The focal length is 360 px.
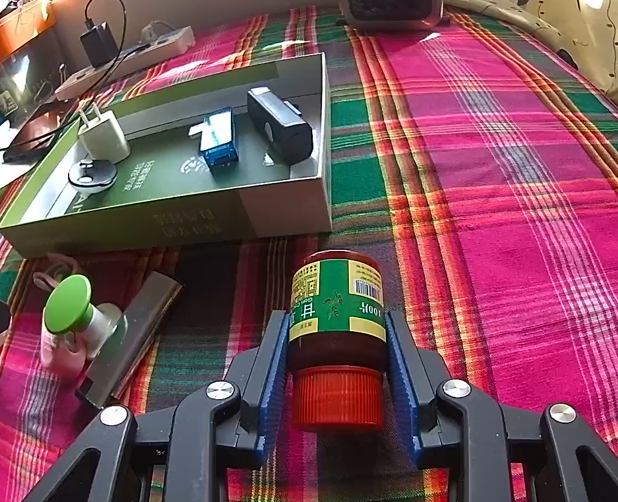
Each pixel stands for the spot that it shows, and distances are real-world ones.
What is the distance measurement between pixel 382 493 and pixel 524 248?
0.122 meters

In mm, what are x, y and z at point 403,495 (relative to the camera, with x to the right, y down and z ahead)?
(30, 84, 98)

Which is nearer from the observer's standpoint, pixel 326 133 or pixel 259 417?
pixel 259 417

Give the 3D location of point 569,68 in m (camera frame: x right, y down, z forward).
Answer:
(0.258, -0.180, 0.251)

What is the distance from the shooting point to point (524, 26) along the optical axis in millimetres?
333

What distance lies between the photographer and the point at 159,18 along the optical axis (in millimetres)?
521

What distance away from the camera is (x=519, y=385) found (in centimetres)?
11.1

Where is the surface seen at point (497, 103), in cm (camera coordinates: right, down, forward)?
(14.0, -10.9, 22.3)

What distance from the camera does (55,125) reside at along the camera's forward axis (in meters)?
0.363

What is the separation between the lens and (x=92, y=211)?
0.169m

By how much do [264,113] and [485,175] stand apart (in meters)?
0.138

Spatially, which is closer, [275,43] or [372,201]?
[372,201]

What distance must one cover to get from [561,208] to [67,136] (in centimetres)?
38.3

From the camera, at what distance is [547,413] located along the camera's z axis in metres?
0.061

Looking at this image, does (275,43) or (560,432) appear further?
(275,43)

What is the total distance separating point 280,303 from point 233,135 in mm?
127

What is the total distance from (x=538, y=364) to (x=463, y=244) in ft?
0.216

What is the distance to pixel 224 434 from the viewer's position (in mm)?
71

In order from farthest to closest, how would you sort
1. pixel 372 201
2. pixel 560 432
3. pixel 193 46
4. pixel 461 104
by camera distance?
pixel 193 46
pixel 461 104
pixel 372 201
pixel 560 432

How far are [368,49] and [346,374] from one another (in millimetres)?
326

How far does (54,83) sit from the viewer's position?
0.558 m

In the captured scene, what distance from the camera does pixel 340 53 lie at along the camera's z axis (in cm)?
32.0

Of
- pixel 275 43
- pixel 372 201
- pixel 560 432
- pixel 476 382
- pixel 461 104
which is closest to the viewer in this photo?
pixel 560 432
